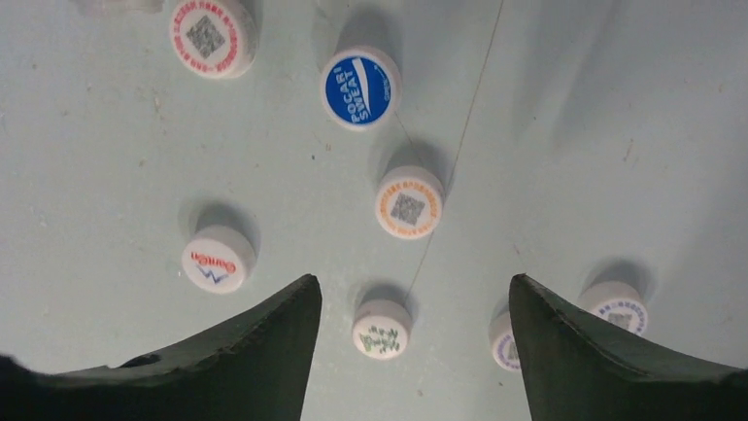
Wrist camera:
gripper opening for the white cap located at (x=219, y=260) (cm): 2.9
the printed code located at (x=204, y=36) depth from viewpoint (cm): 15.2
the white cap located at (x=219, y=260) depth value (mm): 192
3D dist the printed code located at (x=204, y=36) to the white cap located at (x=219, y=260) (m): 0.094
